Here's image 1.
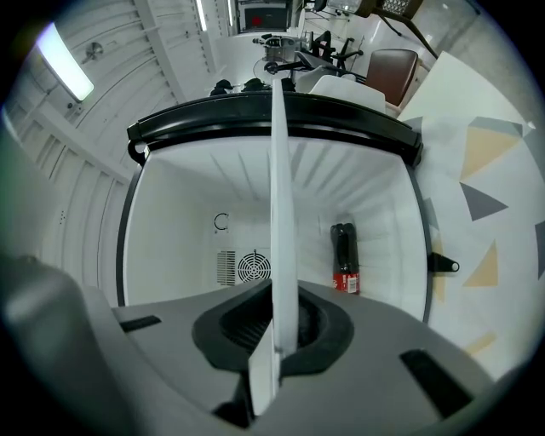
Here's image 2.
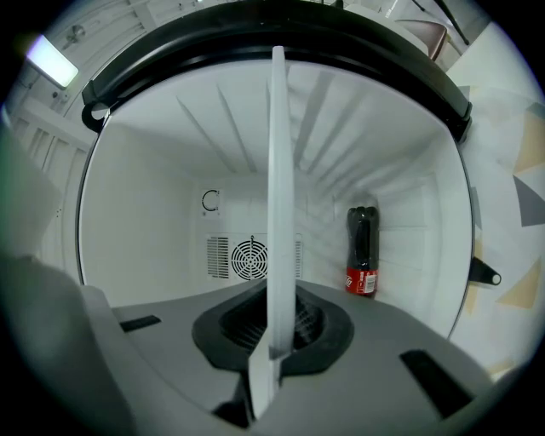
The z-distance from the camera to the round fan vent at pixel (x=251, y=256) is 9.4 in.
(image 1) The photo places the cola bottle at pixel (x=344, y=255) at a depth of 10.5 in.
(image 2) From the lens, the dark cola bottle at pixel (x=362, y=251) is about 8.0 in away.
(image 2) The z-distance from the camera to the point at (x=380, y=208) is 8.1 in.
